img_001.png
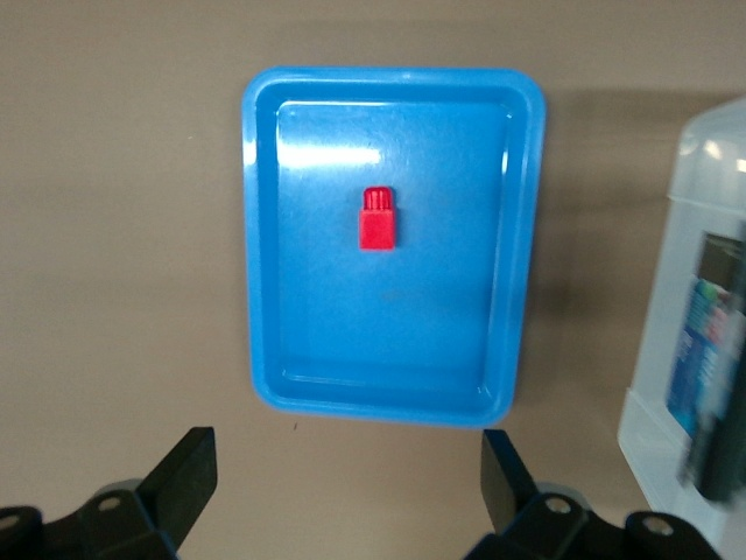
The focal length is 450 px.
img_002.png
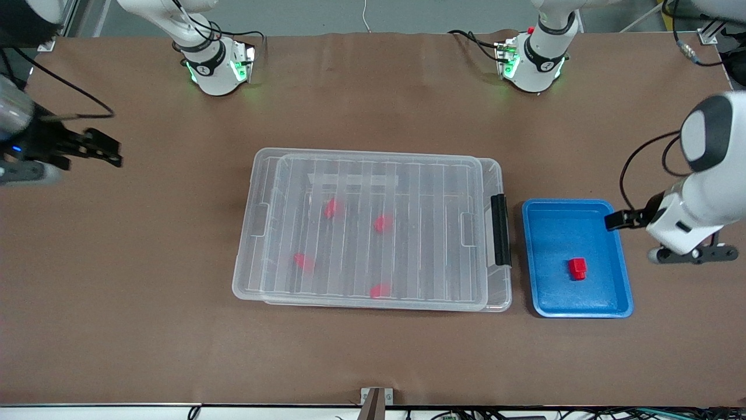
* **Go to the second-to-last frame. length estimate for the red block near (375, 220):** 0.057 m
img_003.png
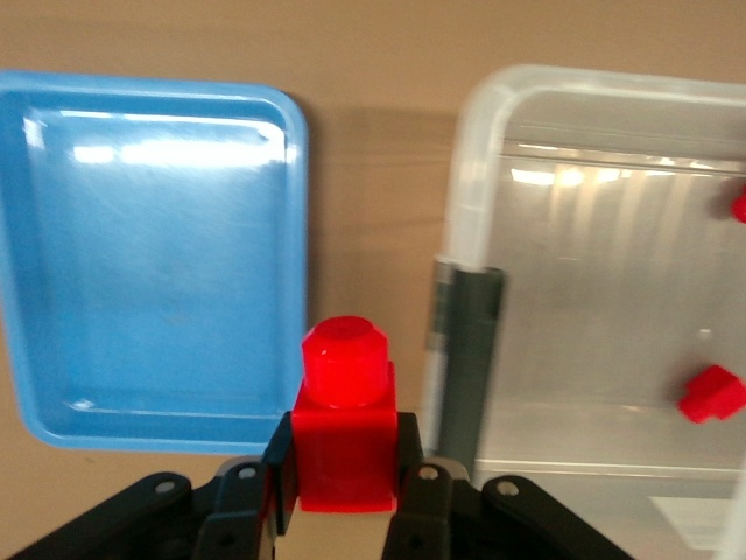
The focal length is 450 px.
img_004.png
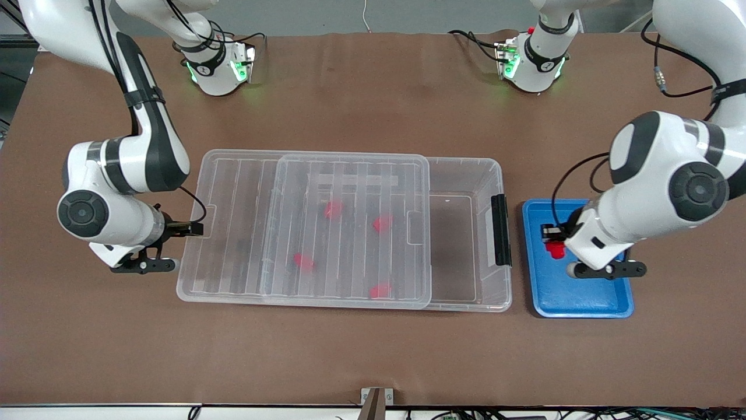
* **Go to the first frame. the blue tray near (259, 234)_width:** 0.262 m
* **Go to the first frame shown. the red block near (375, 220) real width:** 0.033 m
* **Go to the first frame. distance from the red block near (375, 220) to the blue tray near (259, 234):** 0.112 m
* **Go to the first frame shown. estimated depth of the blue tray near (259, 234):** 0.425 m
